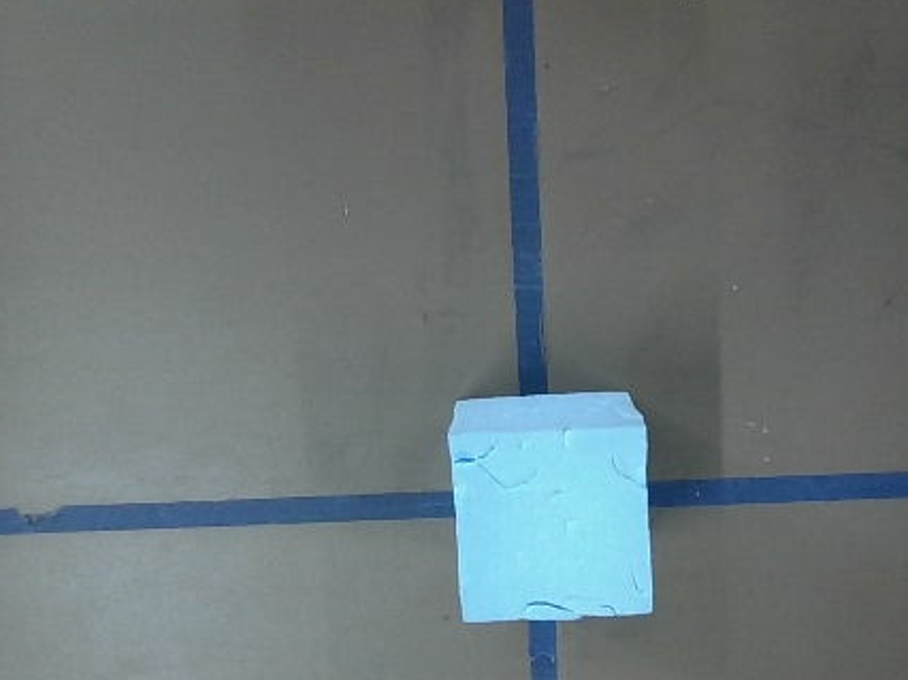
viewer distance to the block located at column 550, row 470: 30 cm
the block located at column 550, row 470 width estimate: 6 cm
